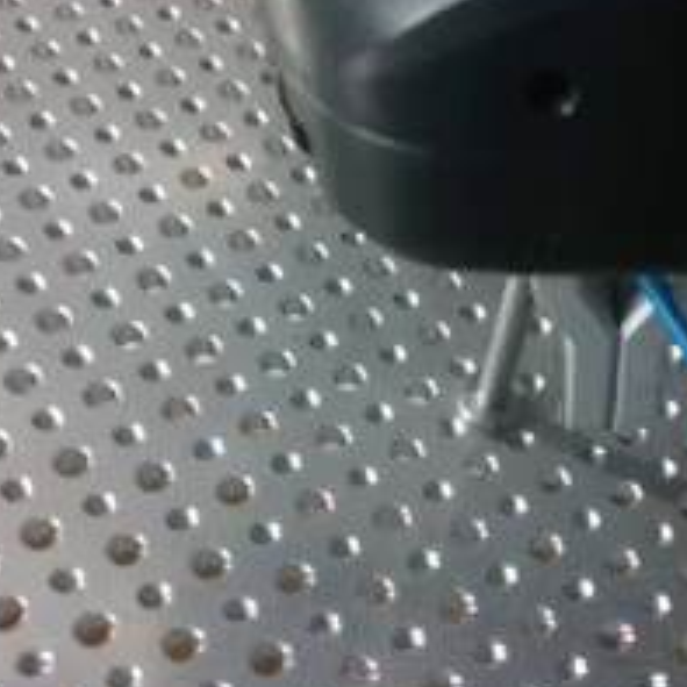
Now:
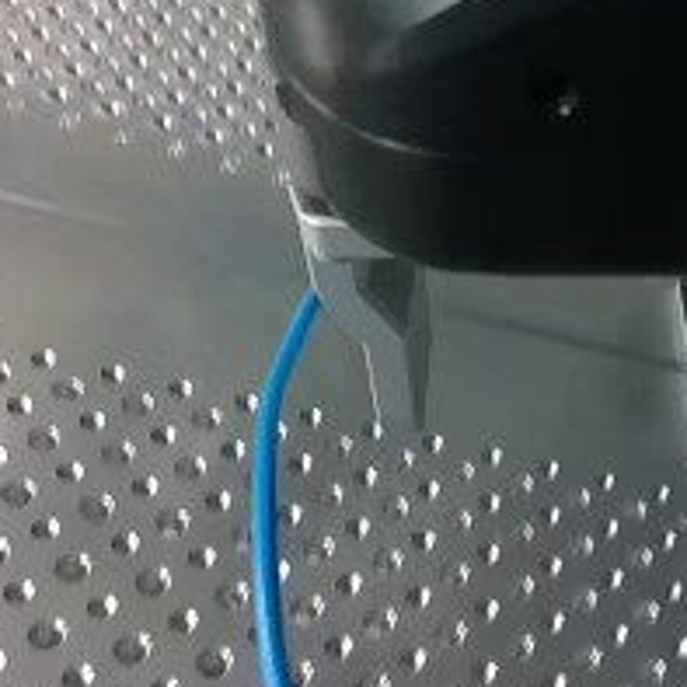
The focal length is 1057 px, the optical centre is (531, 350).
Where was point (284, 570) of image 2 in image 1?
hidden
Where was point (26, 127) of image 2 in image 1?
out of view
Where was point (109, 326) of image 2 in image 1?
out of view
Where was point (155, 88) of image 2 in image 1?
out of view
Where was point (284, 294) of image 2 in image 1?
out of view
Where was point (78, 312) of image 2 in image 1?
out of view
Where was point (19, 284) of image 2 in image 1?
out of view
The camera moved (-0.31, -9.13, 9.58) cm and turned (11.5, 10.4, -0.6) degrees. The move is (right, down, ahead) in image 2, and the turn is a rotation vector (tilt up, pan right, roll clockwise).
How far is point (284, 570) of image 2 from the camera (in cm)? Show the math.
Match in image 1: hidden, so can't triangulate
Depth ≈ 29.1 cm
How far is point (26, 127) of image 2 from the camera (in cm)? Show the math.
Match in image 1: out of view, so can't triangulate
Depth ≈ 39.4 cm
